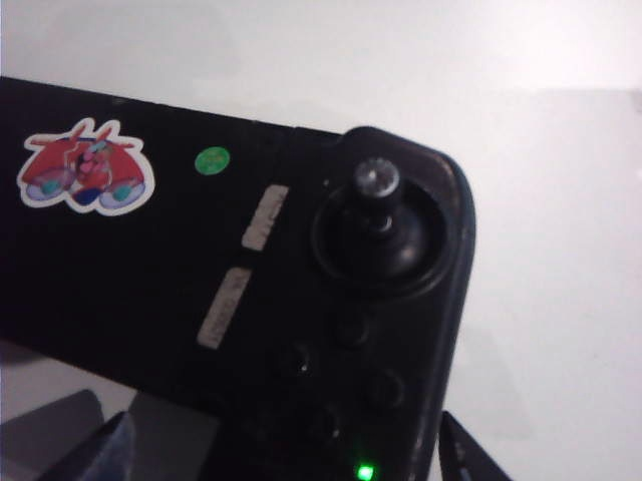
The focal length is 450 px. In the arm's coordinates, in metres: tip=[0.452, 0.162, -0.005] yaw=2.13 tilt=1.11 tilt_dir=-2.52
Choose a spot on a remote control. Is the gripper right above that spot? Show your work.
Remote control: at (262, 275)
Going straight down, the gripper lands at: (284, 416)
Gap right in the picture ≈ -0.005 m
Gap up in the picture ≈ 0.029 m
Picture right, in the arm's axes = (cos(yaw), sin(yaw)) = (cos(2.13), sin(2.13)) = (-0.531, 0.848)
Picture up, in the arm's axes = (-sin(yaw), cos(yaw)) = (-0.848, -0.531)
Move = gap right × picture right + gap up × picture up = -0.005 × (-0.531, 0.848) + 0.029 × (-0.848, -0.531) = (-0.022, -0.020) m
Goal = tip + move = (0.452, 0.162) + (-0.022, -0.020) = (0.430, 0.142) m
Length of the move = √((-0.022)² + (-0.020)²) = 0.030 m
Lined up (within 0.02 m)? 0.030 ≥ 0.02, so no
